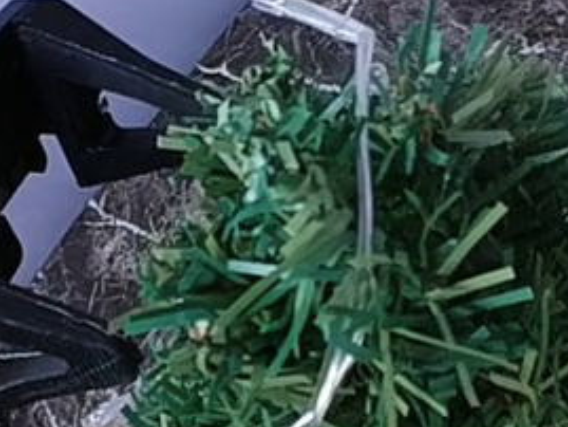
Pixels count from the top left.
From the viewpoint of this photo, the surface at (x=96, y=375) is 15.7 centimeters away.
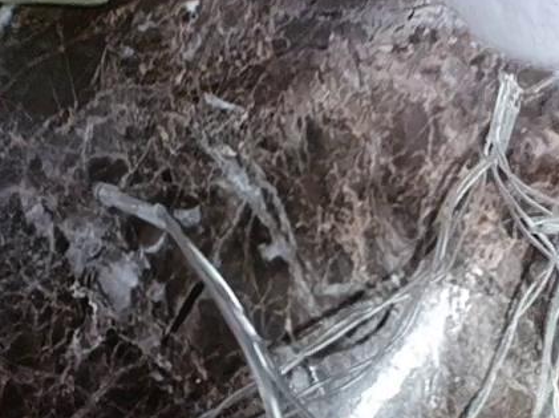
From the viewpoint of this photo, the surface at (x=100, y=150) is 11.2 centimeters away.
